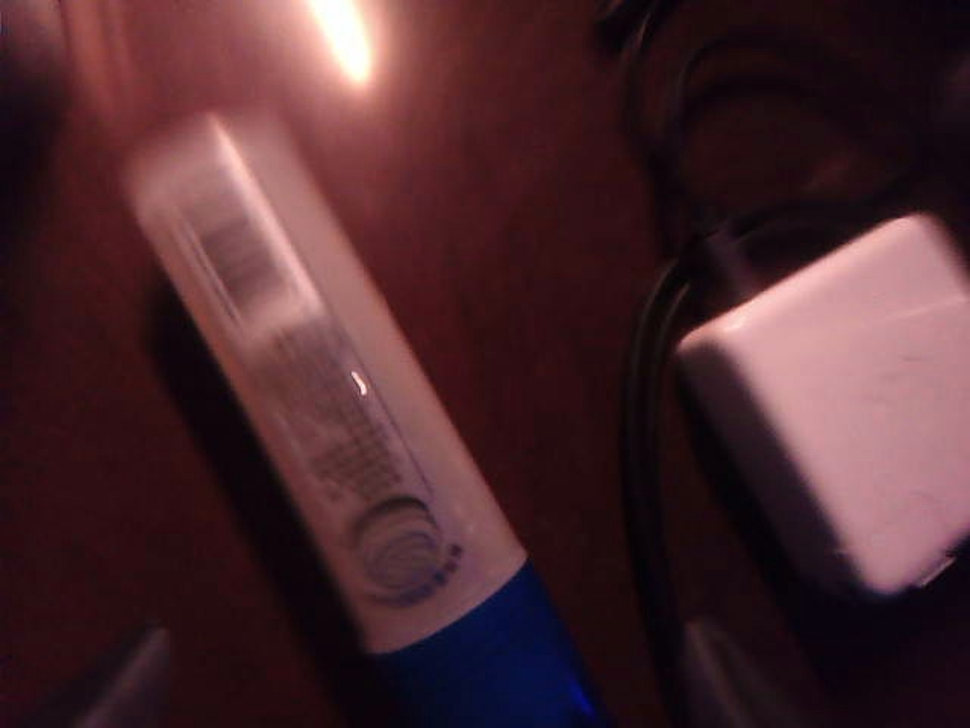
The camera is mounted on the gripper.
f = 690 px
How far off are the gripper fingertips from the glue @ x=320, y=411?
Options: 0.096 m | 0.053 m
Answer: 0.053 m
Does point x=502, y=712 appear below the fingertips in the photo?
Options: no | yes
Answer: yes
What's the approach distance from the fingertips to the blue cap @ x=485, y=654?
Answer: 0.022 m
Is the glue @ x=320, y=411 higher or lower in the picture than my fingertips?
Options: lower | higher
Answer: higher
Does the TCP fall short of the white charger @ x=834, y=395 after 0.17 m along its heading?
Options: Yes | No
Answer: No
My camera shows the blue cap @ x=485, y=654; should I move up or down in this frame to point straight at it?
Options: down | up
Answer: down
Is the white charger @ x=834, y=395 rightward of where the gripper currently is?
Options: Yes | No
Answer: Yes
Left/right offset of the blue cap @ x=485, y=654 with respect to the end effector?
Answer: 0.007 m right
